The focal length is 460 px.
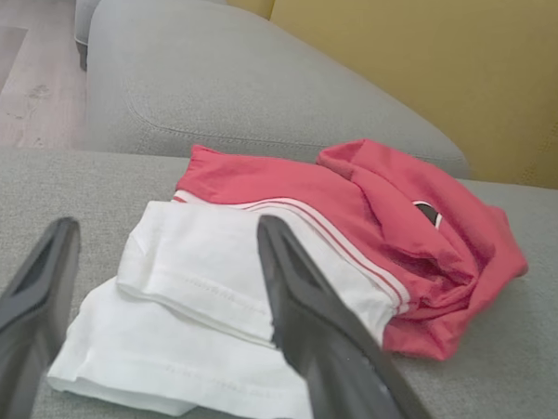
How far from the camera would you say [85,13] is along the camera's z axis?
154.8 centimetres

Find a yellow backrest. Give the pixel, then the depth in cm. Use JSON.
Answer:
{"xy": [499, 27], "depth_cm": 81.6}

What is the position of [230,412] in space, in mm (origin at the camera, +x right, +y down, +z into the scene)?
(-19, 80, 181)

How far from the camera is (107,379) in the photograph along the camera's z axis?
172 millimetres

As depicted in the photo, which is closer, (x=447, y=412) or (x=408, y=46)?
(x=447, y=412)

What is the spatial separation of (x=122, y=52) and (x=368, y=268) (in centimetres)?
69.0

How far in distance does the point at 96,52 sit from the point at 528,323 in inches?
37.84

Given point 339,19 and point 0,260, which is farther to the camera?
point 339,19

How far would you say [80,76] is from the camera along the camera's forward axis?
1542mm

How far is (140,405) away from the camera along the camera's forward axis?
176mm

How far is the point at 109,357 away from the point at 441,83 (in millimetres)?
863

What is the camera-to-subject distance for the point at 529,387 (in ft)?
0.874

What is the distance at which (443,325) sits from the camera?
256 millimetres

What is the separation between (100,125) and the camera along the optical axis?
0.664 m

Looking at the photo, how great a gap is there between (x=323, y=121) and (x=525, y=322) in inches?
16.40

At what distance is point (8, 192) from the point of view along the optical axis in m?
0.271

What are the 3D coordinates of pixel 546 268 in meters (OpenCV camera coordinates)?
(0.196, 0.043, 0.394)

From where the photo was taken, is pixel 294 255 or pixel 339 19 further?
pixel 339 19
